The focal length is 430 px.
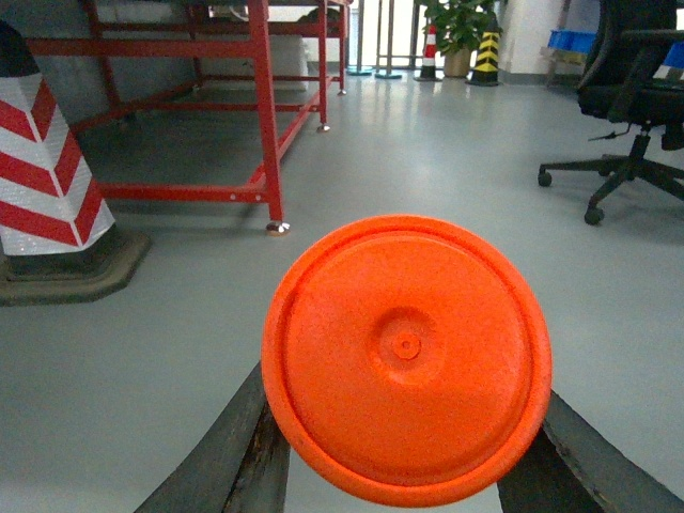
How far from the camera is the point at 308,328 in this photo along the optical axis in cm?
6.8

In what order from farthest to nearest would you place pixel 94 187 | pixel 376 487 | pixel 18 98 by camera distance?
pixel 94 187 → pixel 18 98 → pixel 376 487

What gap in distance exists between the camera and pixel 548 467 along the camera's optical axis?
0.068 m

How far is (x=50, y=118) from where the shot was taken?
3.356ft

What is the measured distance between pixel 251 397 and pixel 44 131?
47.38 inches

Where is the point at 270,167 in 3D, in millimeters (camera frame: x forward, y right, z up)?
(1295, -239, 298)

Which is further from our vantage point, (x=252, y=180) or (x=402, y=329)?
(x=252, y=180)

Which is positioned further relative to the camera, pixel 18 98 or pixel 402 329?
pixel 18 98

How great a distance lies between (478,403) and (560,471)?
0.052 feet

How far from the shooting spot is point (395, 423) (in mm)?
66

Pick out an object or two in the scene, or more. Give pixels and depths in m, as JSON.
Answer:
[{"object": "striped cone", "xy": [47, 159], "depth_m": 1.003}, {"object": "orange round disc", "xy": [407, 357], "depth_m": 0.067}]

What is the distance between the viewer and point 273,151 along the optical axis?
1269mm

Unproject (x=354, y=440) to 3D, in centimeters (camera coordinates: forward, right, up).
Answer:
(6.5, 0.1, -2.6)

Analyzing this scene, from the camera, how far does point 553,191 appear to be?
1.790m

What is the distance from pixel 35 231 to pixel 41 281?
132 millimetres

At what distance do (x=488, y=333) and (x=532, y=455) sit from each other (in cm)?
2.4

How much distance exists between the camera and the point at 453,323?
0.220ft

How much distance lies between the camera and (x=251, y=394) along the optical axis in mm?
73
